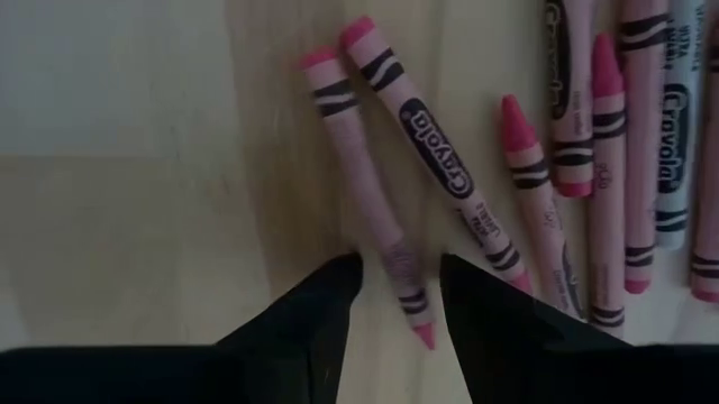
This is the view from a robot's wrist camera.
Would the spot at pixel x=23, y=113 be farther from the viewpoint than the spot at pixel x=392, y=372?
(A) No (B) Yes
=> A
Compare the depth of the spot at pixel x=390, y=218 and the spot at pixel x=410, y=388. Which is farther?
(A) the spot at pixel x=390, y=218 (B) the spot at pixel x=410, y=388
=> B
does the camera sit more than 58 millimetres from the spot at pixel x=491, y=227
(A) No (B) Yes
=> B
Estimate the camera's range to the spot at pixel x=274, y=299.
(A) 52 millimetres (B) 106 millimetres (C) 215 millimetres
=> B
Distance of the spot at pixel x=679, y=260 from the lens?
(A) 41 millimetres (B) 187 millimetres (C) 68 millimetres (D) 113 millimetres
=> D
